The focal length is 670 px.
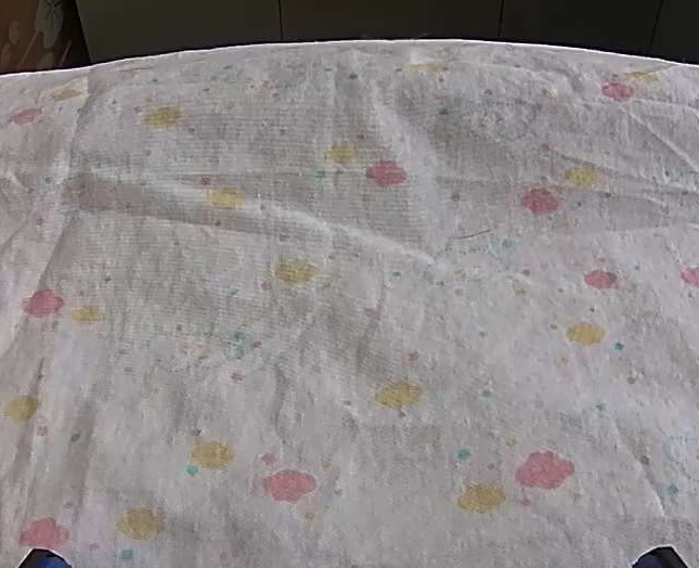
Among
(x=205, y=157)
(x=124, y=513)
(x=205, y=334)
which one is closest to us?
(x=124, y=513)

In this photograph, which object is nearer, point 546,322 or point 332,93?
point 546,322

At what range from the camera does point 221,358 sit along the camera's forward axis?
14.0 cm

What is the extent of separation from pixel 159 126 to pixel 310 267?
0.194ft

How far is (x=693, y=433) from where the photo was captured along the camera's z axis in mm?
128

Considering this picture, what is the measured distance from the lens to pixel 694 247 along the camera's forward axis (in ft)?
0.541

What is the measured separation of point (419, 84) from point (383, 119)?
0.052 feet

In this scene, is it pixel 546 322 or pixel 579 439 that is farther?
pixel 546 322

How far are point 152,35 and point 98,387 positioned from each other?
1276 millimetres

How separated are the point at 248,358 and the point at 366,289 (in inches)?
1.23

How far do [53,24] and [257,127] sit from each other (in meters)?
1.167

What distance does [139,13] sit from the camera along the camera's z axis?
120.4 centimetres

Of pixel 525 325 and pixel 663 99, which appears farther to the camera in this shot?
pixel 663 99

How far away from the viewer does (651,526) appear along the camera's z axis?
0.114m

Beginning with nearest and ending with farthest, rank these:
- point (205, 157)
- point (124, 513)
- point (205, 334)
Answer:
1. point (124, 513)
2. point (205, 334)
3. point (205, 157)

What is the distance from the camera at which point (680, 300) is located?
153mm

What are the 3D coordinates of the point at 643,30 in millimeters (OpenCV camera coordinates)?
(674, -608, 1372)

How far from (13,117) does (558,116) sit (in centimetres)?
15.4

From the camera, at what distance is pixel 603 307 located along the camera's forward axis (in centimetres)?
15.1

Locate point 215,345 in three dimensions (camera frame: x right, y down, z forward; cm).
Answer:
(-2.9, 1.3, 14.2)

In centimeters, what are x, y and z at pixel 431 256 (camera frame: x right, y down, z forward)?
(1.9, -0.7, 15.8)

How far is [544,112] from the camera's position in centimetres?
17.6

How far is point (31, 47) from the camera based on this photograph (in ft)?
3.233
